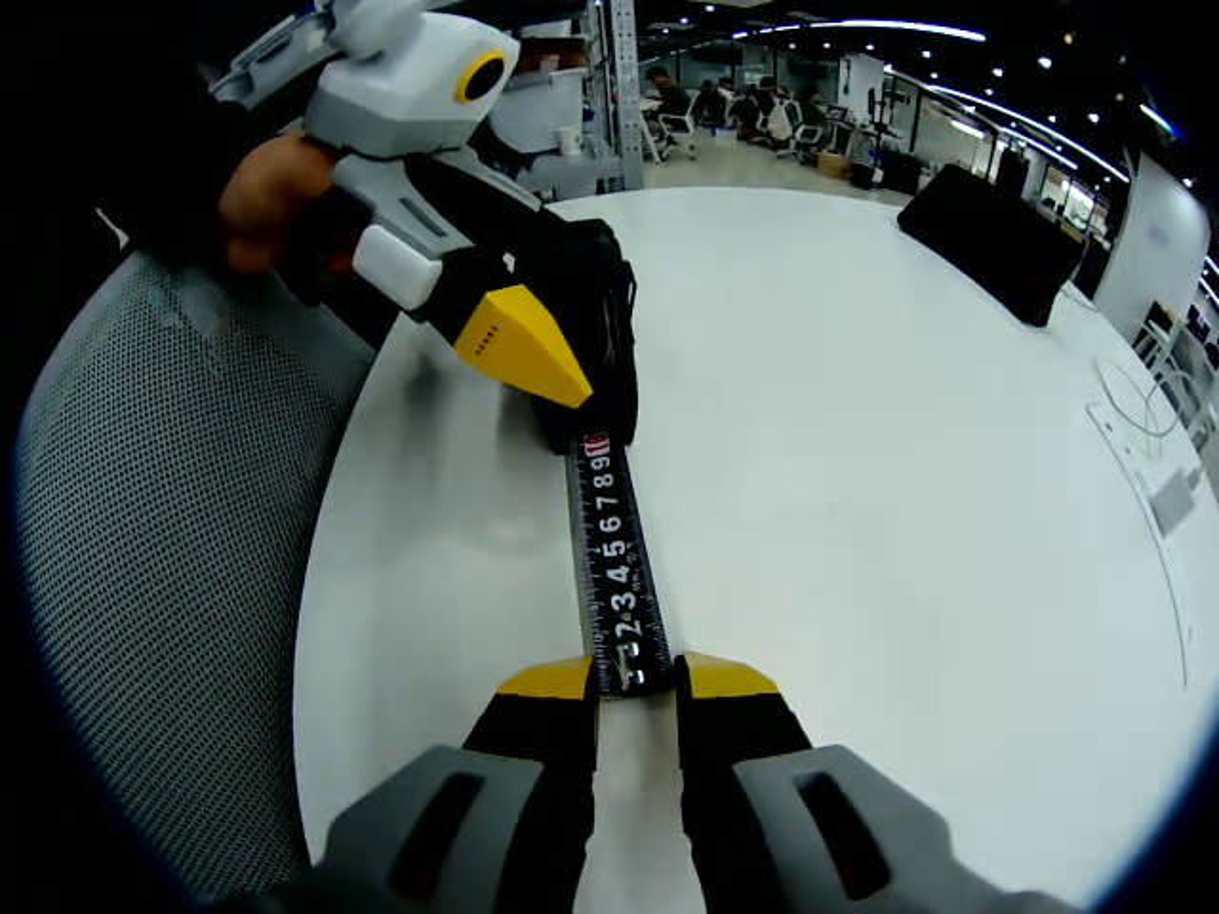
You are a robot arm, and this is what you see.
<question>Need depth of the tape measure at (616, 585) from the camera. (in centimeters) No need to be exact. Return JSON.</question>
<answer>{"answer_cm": 13}</answer>
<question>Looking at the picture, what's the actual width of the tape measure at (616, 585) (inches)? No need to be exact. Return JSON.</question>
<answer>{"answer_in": 1}</answer>
